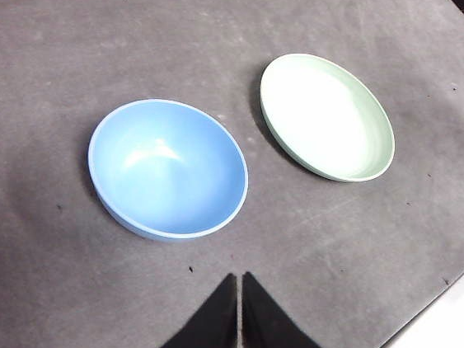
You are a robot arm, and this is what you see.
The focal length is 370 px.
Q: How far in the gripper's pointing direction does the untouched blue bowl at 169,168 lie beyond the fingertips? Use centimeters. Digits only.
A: 25.1
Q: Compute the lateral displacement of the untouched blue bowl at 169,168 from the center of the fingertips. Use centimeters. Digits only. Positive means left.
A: 7.1
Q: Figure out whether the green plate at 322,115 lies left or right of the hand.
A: right
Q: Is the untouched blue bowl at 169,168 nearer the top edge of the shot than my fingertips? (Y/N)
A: Y
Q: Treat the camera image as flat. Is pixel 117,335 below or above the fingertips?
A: below
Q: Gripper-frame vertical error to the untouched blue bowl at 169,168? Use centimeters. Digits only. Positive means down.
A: 3.5
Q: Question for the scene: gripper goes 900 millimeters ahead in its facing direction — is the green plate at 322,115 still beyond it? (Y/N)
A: N
